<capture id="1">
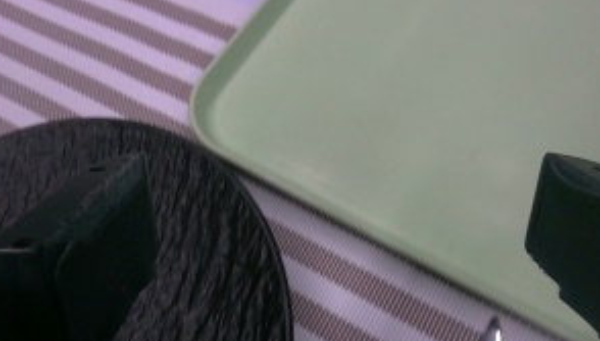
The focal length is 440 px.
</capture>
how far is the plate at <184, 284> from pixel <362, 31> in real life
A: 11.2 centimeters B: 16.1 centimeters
B: 16.1 centimeters
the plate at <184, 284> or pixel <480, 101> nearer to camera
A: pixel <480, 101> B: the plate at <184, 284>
B: the plate at <184, 284>
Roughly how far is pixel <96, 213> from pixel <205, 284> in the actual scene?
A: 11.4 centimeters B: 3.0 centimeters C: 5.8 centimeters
A: 11.4 centimeters
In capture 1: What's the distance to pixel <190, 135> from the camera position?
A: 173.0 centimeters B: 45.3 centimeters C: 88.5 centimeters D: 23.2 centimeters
D: 23.2 centimeters
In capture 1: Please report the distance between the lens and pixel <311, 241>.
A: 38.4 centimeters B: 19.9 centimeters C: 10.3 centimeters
B: 19.9 centimeters
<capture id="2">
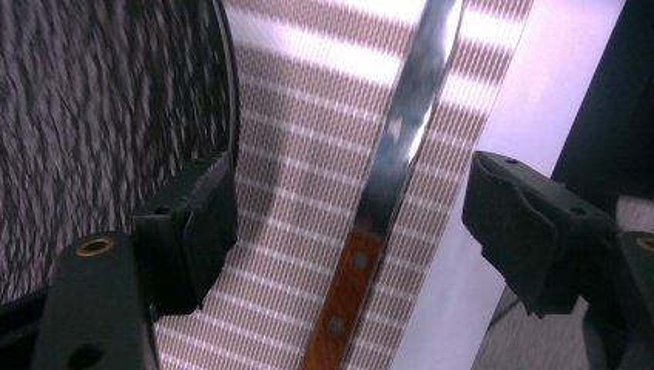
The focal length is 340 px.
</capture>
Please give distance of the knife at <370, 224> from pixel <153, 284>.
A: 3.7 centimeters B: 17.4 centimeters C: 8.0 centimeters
C: 8.0 centimeters
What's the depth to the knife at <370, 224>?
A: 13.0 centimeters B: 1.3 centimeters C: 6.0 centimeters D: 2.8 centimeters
A: 13.0 centimeters
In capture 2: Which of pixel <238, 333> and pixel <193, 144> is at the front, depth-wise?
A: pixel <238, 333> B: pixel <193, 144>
B: pixel <193, 144>
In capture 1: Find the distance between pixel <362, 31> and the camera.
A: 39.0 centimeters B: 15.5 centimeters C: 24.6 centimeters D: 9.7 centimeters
C: 24.6 centimeters
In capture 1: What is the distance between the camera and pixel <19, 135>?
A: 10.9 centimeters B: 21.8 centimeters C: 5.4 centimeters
B: 21.8 centimeters
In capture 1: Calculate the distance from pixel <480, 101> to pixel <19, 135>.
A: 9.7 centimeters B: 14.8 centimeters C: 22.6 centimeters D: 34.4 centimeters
C: 22.6 centimeters
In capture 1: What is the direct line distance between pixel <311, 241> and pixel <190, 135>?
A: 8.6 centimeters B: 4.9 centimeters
A: 8.6 centimeters
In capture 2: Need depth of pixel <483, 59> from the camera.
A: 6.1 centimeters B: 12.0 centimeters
B: 12.0 centimeters
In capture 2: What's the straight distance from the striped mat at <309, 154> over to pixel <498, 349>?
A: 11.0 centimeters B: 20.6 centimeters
A: 11.0 centimeters
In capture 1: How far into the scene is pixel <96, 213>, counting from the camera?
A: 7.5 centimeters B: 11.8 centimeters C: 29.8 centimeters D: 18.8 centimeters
A: 7.5 centimeters
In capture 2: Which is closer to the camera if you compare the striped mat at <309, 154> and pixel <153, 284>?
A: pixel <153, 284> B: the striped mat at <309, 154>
A: pixel <153, 284>
